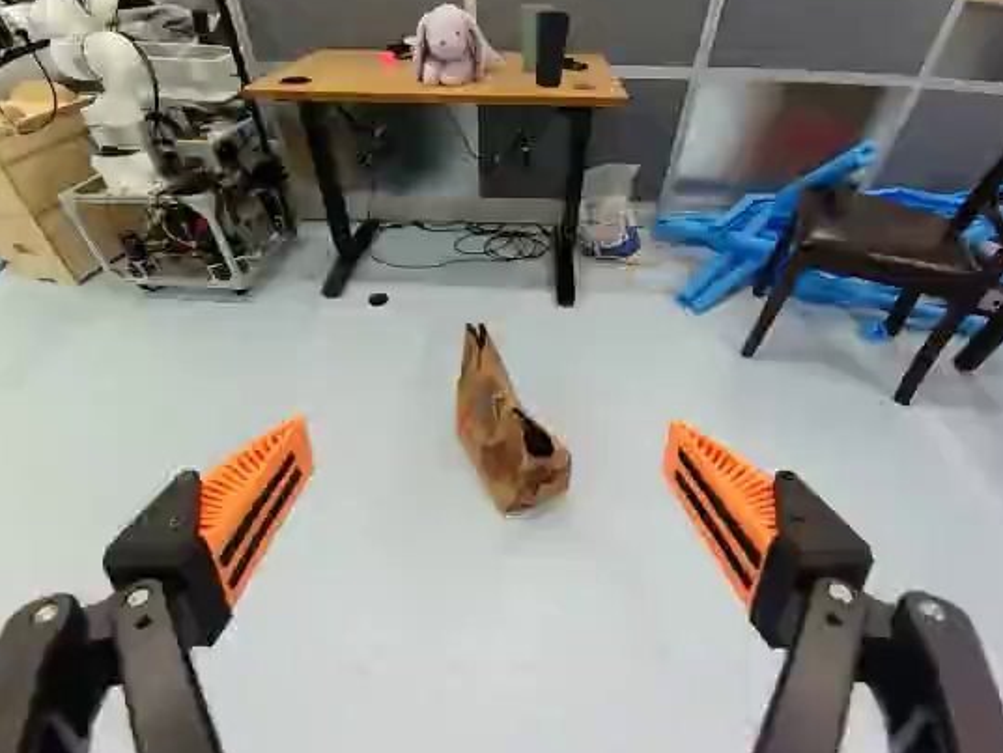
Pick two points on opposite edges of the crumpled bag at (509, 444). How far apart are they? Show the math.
Real size ≈ 35.9 cm
Edges: (460, 369), (547, 500)
Apparent size = √((547 - 460)² + (500 - 369)²) = 157 px
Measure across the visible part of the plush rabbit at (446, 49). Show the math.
Real size ≈ 19.9 cm
Edges: (417, 69), (479, 28)
Apparent size = √((479 - 417)² + (69 - 28)²) = 74 px
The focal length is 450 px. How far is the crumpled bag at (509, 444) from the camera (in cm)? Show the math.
Distance = focal length · real size / apparent size = 450 · 35.9 / 157 = 102.9 cm
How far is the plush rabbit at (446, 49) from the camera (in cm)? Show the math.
Distance = focal length · real size / apparent size = 450 · 19.9 / 74 = 121.0 cm
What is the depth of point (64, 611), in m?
0.099
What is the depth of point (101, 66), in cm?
117.0
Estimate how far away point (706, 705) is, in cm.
77.8
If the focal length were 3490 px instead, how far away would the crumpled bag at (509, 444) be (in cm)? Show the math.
Distance = focal length · real size / apparent size = 3490 · 35.9 / 157 = 798.0 cm
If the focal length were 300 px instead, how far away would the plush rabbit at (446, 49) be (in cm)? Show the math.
Distance = focal length · real size / apparent size = 300 · 19.9 / 74 = 80.7 cm
